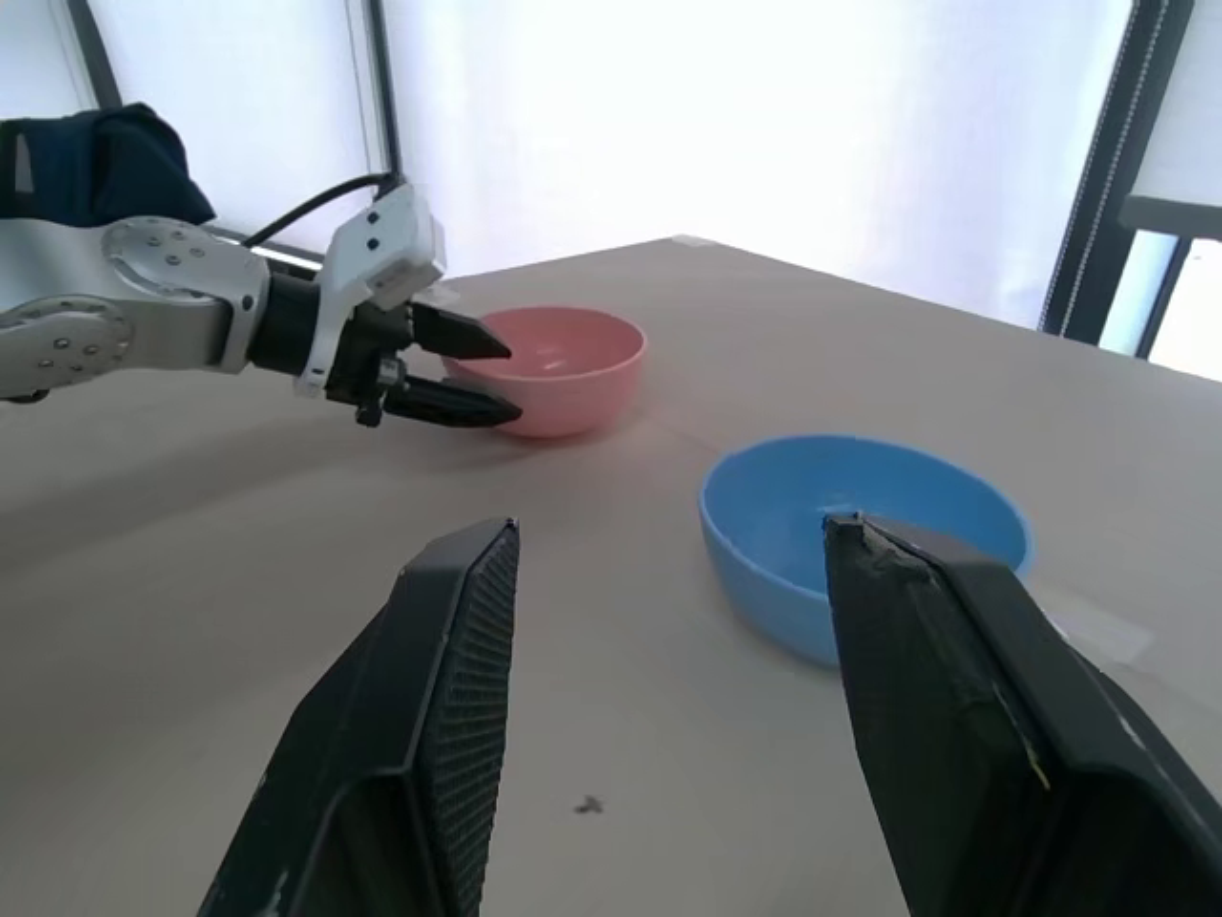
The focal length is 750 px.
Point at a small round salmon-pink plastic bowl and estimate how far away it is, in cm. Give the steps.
Location: (558, 386)
Edges: (447, 371), (640, 371)
Apparent size = 640 - 447 = 193 px
Real size ≈ 11.3 cm
Distance = focal length × real size / apparent size = 750 × 11.3 / 193 = 43.9 cm
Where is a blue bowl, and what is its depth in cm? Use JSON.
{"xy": [770, 495], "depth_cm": 34.6}
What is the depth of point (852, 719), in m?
0.088
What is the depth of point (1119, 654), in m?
0.304
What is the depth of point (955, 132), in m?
0.835
